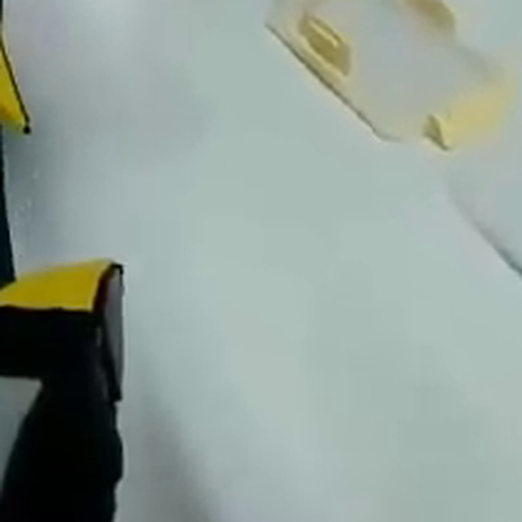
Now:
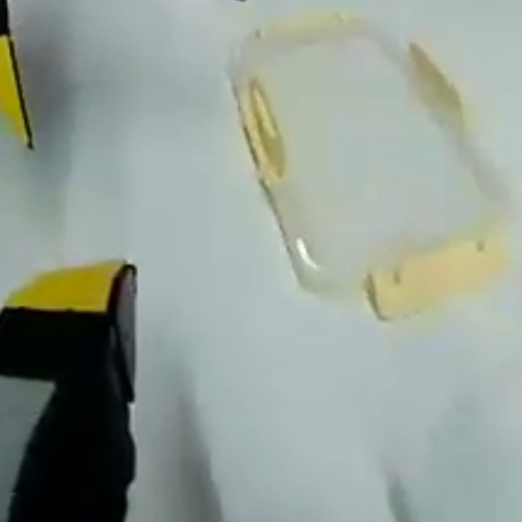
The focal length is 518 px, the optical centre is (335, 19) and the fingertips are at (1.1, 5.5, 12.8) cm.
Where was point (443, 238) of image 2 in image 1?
[469, 93]
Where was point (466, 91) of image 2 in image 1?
[449, 15]
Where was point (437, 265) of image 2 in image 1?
[472, 106]
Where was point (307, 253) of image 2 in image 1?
[375, 121]
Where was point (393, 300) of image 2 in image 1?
[450, 133]
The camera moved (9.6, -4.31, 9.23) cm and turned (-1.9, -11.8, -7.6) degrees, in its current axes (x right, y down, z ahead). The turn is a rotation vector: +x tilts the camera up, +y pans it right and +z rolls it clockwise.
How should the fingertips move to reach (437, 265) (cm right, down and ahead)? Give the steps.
Same point in image 1: (472, 106)
Lens distortion: too large to triangulate
Estimated depth ≈ 19.9 cm
Right of the camera ≈ 4.3 cm
Down from the camera ≈ 10.4 cm
Offset = (right, down, depth) - fingertips = (4.3, 10.4, 19.9) - (1.1, 5.5, 12.8) = (3.2, 4.9, 7.1) cm
If I closed now, would that point be between the fingertips? no
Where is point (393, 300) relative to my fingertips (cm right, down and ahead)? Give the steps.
Same point in image 1: (450, 133)
Lens distortion: noticeable, but triangulation still works here
Corrected for the turn = (450, 133) rotated by (1.9, 11.8, 7.6) degrees = (551, 145)
Parallax in x = 551 - 393 = 158 px
Pixels from centre = 551 - 335 = 216 px
Depth = (focal length · move right - pixels from centre · move ahead) / parallax = (518 · 9.6 - 216 · 9.23) / 158 = (4972.8 - 1993.68) / 158 = 2979.12 / 158 = 18.9 cm
Right of the camera ≈ 2.3 cm
Down from the camera ≈ 11.5 cm
Offset = (right, down, depth) - fingertips = (2.3, 11.5, 18.9) - (1.1, 5.5, 12.8) = (1.2, 6.0, 6.1) cm
If I closed now, would that point be between the fingertips? no
